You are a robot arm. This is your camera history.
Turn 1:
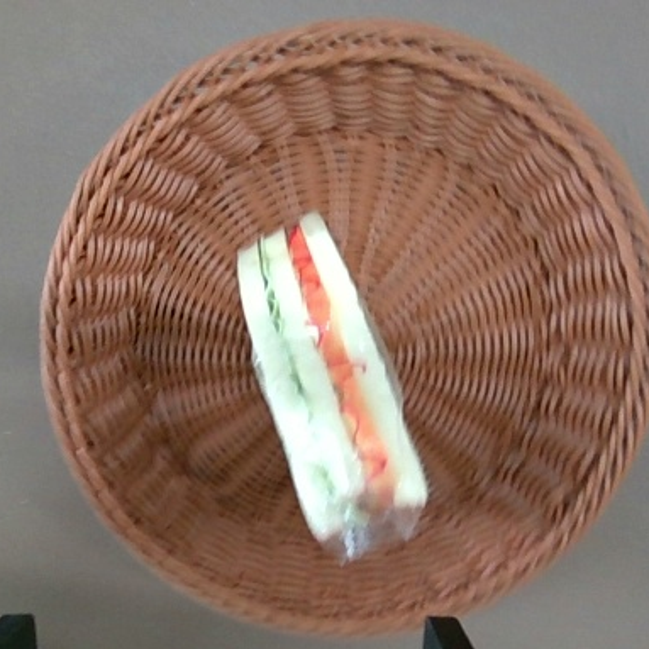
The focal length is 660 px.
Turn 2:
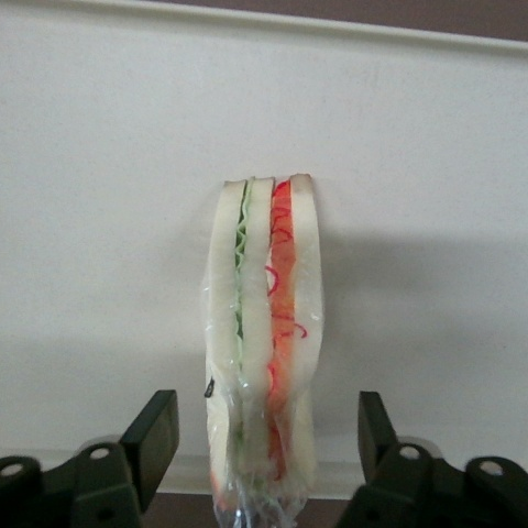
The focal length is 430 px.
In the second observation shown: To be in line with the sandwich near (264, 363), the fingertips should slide 0.1 inches left.
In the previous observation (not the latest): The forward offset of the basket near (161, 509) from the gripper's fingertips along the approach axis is 7.4 inches.
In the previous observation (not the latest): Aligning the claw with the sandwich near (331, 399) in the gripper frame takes 1.3 inches right and 1.6 inches up.
